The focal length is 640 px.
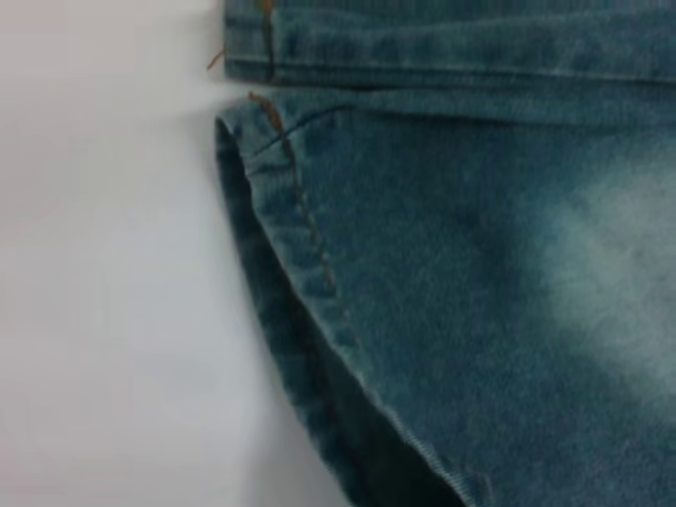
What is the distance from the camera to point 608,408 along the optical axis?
0.701 feet

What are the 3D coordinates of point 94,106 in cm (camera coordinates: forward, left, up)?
(22.1, 8.0, 5.1)

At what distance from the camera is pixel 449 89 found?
0.205m

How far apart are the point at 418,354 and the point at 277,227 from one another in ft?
0.211

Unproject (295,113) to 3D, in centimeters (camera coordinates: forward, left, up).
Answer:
(21.2, 1.2, 4.7)

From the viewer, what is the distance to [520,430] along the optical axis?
0.700 feet

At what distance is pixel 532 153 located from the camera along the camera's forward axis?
0.222 m

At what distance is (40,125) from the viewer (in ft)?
0.720

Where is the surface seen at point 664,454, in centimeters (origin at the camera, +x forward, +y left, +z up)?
(21.1, -10.9, -6.5)

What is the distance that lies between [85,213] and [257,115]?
0.067 m

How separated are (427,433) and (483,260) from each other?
2.41 inches

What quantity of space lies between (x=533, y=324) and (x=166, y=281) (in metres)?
0.124

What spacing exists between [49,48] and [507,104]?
0.507 ft

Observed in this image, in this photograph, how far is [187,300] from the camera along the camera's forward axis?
0.712ft

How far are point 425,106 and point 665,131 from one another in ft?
0.274

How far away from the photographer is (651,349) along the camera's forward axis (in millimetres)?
216

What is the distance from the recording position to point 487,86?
0.205m

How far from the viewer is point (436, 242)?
0.220 metres
